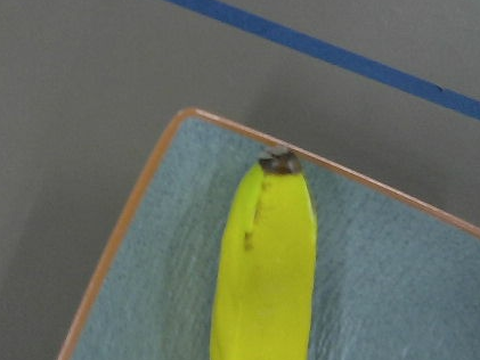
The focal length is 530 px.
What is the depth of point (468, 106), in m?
0.305
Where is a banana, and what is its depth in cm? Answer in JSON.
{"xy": [262, 297], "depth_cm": 21.3}
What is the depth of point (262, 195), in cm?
20.5
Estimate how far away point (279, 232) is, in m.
0.209
